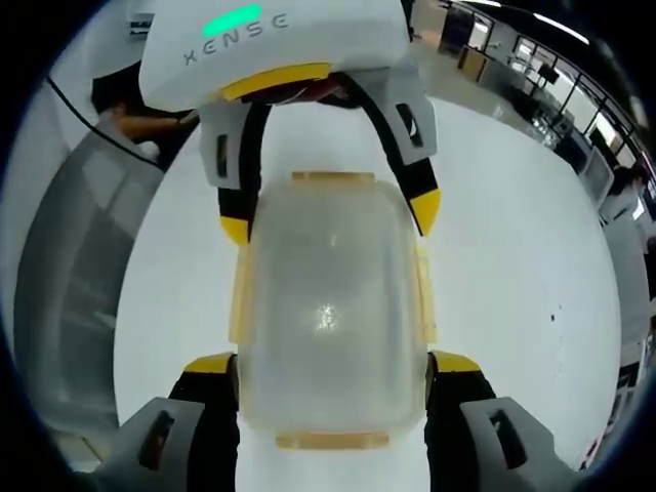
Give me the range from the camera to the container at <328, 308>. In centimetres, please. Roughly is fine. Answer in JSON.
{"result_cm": 15}
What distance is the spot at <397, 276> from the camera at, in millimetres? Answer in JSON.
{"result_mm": 158}
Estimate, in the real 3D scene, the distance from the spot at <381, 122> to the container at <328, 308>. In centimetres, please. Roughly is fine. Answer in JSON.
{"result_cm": 12}
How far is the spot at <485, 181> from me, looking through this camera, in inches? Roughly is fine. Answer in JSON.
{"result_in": 10}
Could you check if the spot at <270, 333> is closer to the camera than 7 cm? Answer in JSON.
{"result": false}
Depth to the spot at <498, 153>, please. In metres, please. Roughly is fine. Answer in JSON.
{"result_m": 0.31}
